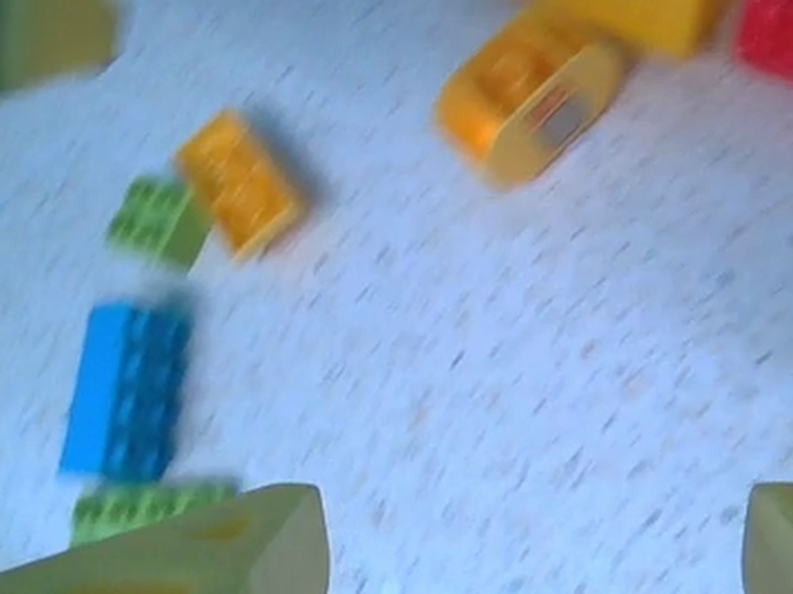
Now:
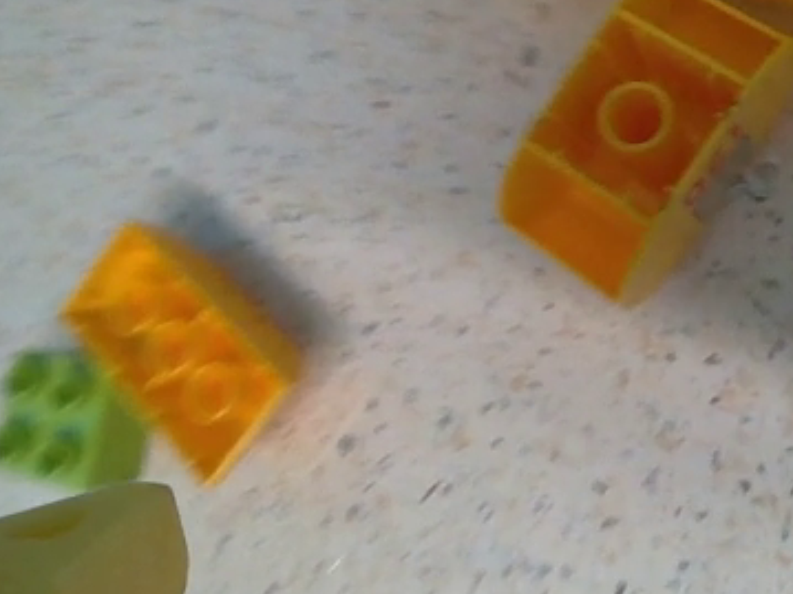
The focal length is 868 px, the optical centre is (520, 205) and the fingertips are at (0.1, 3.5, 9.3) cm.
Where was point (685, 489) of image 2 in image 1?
[509, 305]
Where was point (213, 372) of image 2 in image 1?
[253, 196]
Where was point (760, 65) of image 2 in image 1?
[577, 53]
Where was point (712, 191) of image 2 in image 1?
[551, 127]
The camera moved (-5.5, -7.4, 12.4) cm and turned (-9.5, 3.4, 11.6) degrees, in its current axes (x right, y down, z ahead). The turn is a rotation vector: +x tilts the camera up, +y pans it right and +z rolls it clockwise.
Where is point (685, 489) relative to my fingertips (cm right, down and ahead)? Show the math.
Match in image 1: (509, 305)
Lens distortion: small
With the camera's turn undone = (509, 305) rotated by (9.5, -3.4, -11.6) degrees = (464, 167)
Parallax in y = 167 - 489 = -322 px
Pixels from centre = 167 - 205 = -38 px
Depth = (focal length * move down - pixels from centre * move ahead) / parallax = (868 * (-7.4) - (-38) * 12.4) / (-322) = (-6423.2 - (-471.2)) / (-322) = -5952 / (-322) = 18.5 cm
Right of the camera = (x - centre x) * depth / focal length = (685 - 520) * 18.5 / 868 = 3.5 cm
Down from the camera = (y - centre y) * depth / focal length = (489 - 205) * 18.5 / 868 = 6.1 cm
From the fingertips = (right, down, depth) - fingertips = (3.5, 6.1, 18.5) - (0.1, 3.5, 9.3) = (3.4, 2.6, 9.2) cm
Would the fingertips close on that exact spot? no
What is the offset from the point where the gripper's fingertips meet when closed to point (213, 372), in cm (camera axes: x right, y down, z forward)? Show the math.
Match in image 1: (253, 196)
Lens distortion: small
With the camera's turn undone = (253, 196) rotated by (9.5, -3.4, -11.6) degrees = (182, 111)
Parallax in y = 111 - 372 = -261 px
Pixels from centre = 111 - 205 = -94 px
Depth = (focal length * move down - pixels from centre * move ahead) / parallax = (868 * (-7.4) - (-94) * 12.4) / (-261) = (-6423.2 - (-1165.6)) / (-261) = -5257.6 / (-261) = 20.1 cm
Right of the camera = (x - centre x) * depth / focal length = (213 - 520) * 20.1 / 868 = -7.1 cm
Down from the camera = (y - centre y) * depth / focal length = (372 - 205) * 20.1 / 868 = 3.9 cm
From the fingertips = (right, down, depth) - fingertips = (-7.1, 3.9, 20.1) - (0.1, 3.5, 9.3) = (-7.2, 0.4, 10.8) cm
Would the fingertips close on that exact spot? no
